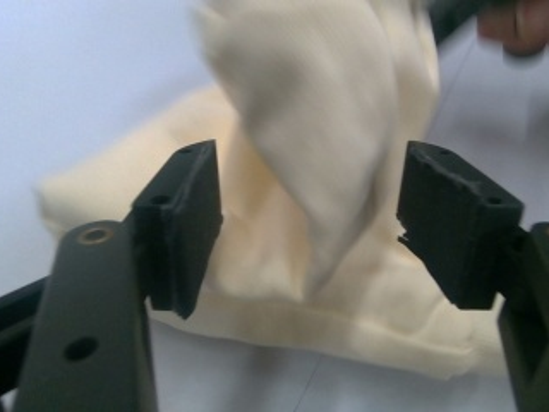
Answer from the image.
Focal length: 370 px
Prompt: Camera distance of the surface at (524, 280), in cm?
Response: The surface at (524, 280) sits about 7.3 cm away.

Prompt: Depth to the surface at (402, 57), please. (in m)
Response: Estimated at 0.147 m.

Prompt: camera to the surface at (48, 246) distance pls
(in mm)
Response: Roughly 178 mm.

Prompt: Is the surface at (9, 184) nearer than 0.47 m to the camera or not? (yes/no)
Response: yes

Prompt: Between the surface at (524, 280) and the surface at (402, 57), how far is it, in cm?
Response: My estimate is 10.5 cm.

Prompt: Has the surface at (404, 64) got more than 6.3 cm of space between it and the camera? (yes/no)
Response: yes

